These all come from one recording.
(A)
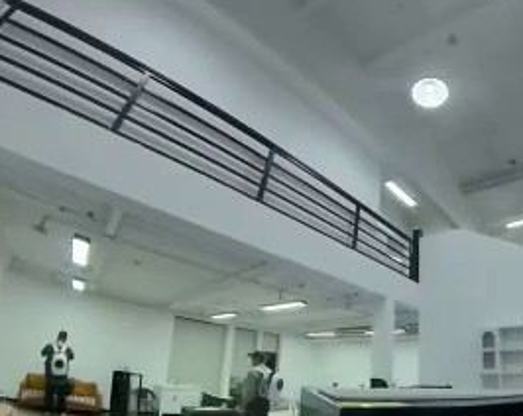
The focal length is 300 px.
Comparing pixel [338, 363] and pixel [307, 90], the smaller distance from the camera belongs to pixel [307, 90].
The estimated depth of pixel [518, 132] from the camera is 14.4 feet.
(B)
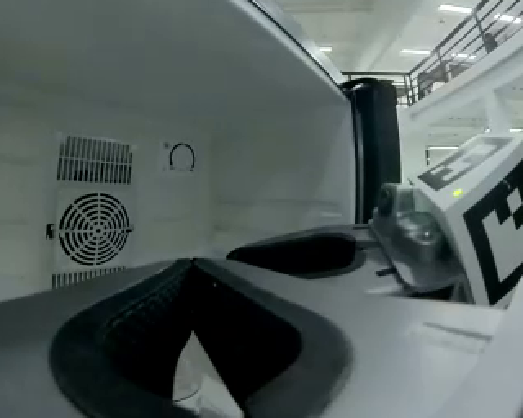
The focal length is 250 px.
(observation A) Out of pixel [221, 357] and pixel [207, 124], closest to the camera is pixel [207, 124].
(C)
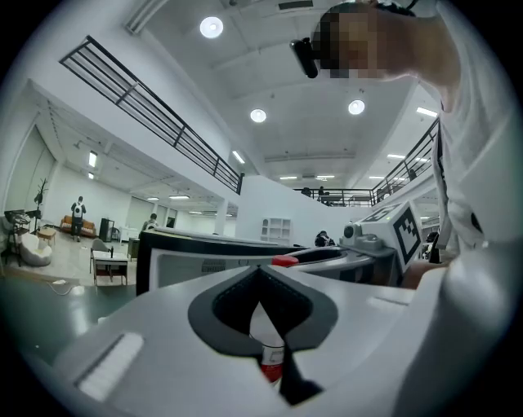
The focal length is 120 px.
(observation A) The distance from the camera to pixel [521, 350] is 7.9 feet.
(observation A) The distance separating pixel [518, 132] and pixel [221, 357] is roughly 28.2 feet.
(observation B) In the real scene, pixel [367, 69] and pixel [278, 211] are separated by 29.2 feet, point to point.
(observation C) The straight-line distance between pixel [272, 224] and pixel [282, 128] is 13.6 feet.
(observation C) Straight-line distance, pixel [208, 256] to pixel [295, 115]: 18.4 feet.
